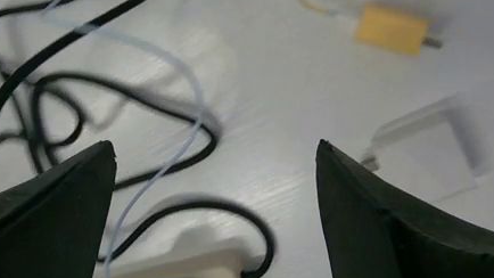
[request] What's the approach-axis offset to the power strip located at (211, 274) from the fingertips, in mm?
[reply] 45 mm.
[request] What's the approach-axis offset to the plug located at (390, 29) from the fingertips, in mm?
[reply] 144 mm.
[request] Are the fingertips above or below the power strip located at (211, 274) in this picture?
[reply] Above.
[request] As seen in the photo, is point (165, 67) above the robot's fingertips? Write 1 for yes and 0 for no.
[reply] 1.
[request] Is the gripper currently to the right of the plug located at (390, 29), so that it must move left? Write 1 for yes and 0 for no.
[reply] 0
